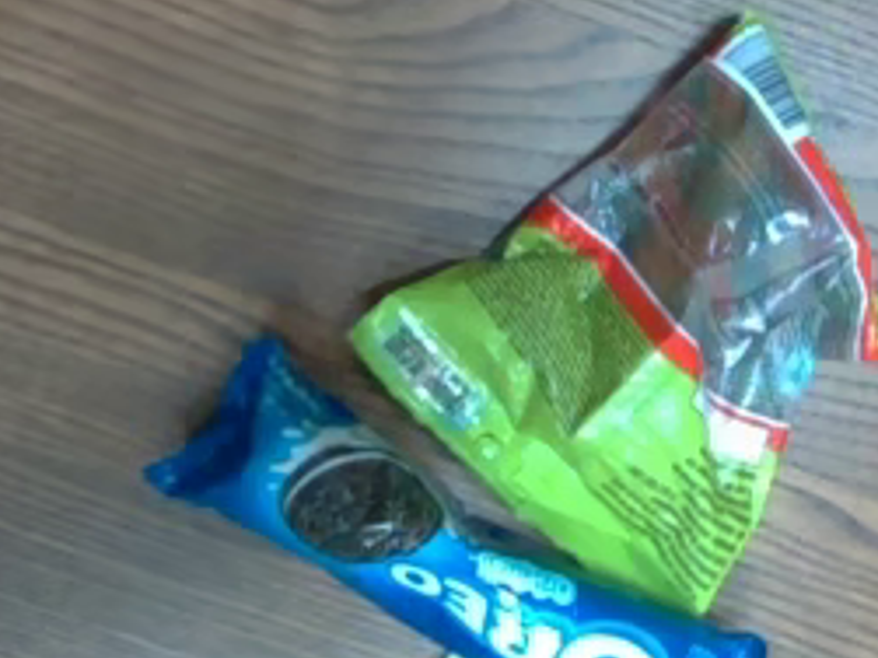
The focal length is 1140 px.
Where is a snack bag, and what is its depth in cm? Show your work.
Pixel: (603, 358)
Edge pixels: (498, 491), (853, 212)
Size in the image = sqrt((853 - 498)^2 + (491 - 212)^2) = 452 px
Real size: about 13.9 cm
Depth = focal length * real size / size in the image = 1140 * 13.9 / 452 = 35.1 cm
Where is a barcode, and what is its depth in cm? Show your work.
Pixel: (750, 54)
Edge pixels: (736, 41), (806, 115)
Size in the image = sqrt((806 - 736)^2 + (115 - 41)^2) = 102 px
Real size: about 3.2 cm
Depth = focal length * real size / size in the image = 1140 * 3.2 / 102 = 35.8 cm
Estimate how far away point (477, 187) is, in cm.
37.9
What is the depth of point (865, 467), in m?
0.386
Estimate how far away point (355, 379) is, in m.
0.376
